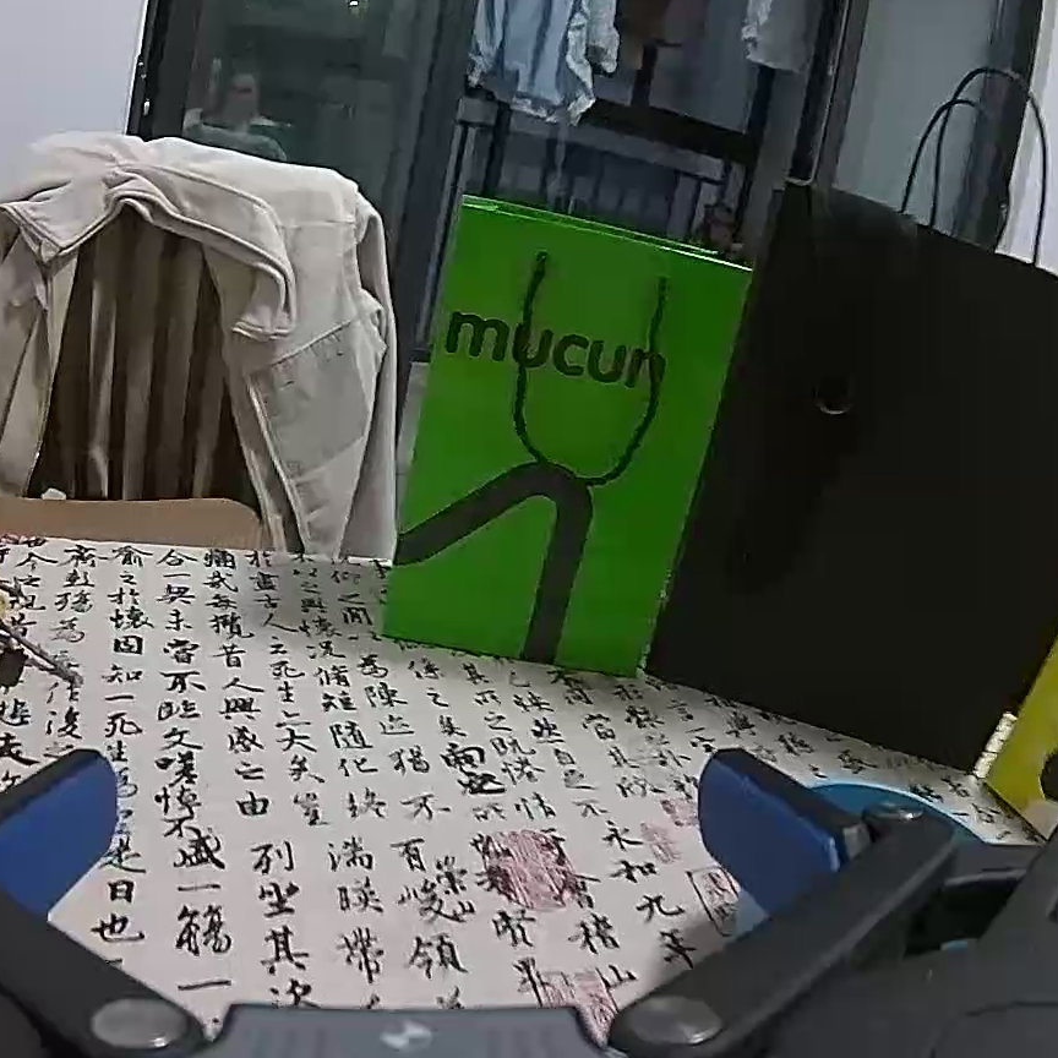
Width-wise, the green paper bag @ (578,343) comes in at 17.7 centimetres.
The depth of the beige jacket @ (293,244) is 116.5 centimetres.
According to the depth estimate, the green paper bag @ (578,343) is 52.5 centimetres from the camera.
